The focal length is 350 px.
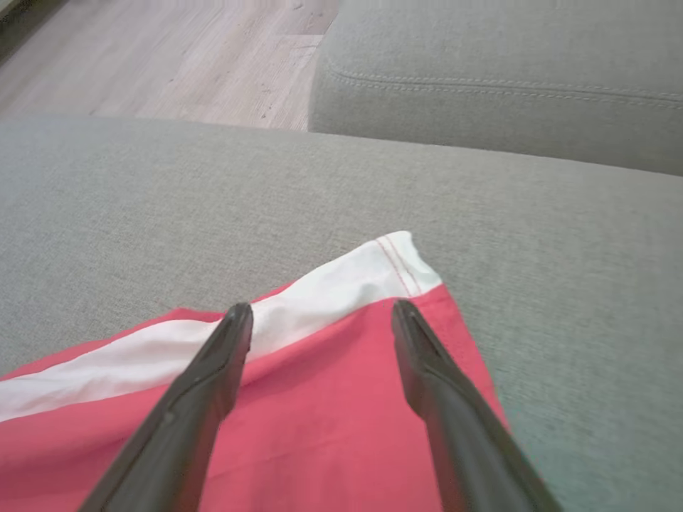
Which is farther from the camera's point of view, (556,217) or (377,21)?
(377,21)

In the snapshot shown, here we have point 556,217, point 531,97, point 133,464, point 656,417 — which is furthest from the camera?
point 531,97

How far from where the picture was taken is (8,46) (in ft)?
5.462

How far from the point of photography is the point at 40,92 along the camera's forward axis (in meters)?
1.301

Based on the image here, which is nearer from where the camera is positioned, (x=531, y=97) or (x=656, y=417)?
(x=656, y=417)

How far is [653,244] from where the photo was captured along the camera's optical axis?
0.180 meters

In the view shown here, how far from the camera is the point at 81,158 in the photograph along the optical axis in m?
0.326

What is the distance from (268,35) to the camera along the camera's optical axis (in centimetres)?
111.7

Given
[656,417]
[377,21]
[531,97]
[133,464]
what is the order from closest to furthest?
1. [133,464]
2. [656,417]
3. [531,97]
4. [377,21]

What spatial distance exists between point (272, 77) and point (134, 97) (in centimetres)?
49.0

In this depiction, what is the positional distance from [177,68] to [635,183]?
4.263 feet

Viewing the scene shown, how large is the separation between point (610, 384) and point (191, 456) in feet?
0.530

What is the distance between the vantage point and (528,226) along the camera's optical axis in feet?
0.642

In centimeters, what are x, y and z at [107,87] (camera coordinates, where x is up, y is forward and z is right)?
(58.9, 118.9, -81.1)

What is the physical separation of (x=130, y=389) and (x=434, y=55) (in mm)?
363

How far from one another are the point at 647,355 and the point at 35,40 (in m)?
2.435

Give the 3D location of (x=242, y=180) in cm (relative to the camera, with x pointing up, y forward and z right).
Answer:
(5.5, 25.9, -7.3)

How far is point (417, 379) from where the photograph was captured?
8.1 cm

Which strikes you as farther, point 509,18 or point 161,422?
point 509,18

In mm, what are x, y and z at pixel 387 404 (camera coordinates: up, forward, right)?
(-61, 141, 19)

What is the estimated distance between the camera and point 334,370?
0.153 m

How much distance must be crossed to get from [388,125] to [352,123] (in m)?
0.041

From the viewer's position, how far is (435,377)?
77 millimetres
